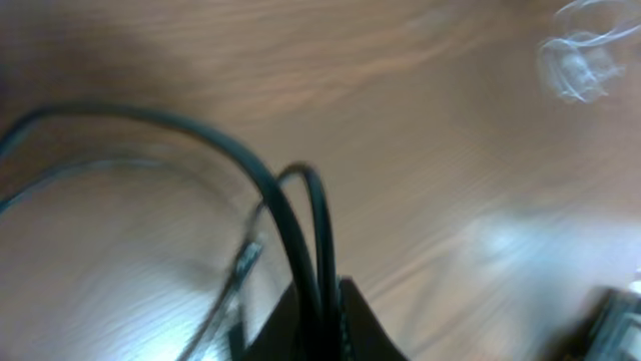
Tell me the distance between the camera and the surface at (565, 297). Answer in cm. Round it. Digits only.
41

From where this photo was taken, how far away is the surface at (67, 17) in cm? Round it. Digits only.
19

At what distance from the camera does the surface at (70, 37) appear in cm? Round it. Digits only.
19

Which of the surface at (494, 20) and the surface at (80, 41) is the camera farther from?
surface at (494, 20)

Can you tell if the surface at (545, 93) is closer to the camera than the surface at (322, 145)? Yes or no?
No.

Estimate the real-world distance between the surface at (565, 297) and the surface at (494, 20). Answer in cm. Round it. Digits only.
36

